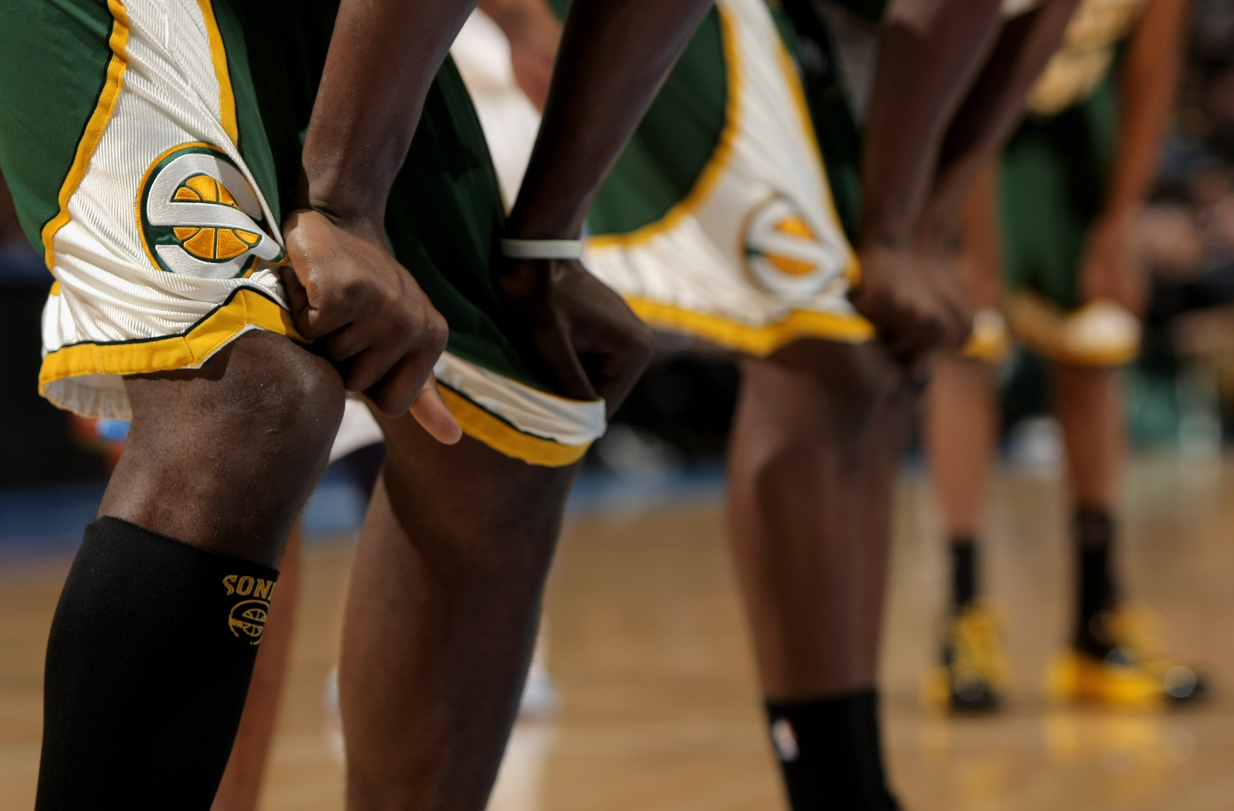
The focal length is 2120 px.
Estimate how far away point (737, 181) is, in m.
2.240
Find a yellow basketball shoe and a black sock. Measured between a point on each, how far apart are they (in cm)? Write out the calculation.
Yellow basketball shoe: pixel (1124, 665), depth ≈ 349.9 cm
Black sock: pixel (146, 670), depth ≈ 144.5 cm
Offset in the image plane ≈ 118.8 cm
Depth offset = 349.9 − 144.5 = 205.4 cm
Total distance = √(offset in the image plane² + depth offset²) = √(118.8² + 205.4²) = 237.3 cm
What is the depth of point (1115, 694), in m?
3.487
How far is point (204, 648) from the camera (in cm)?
146.6
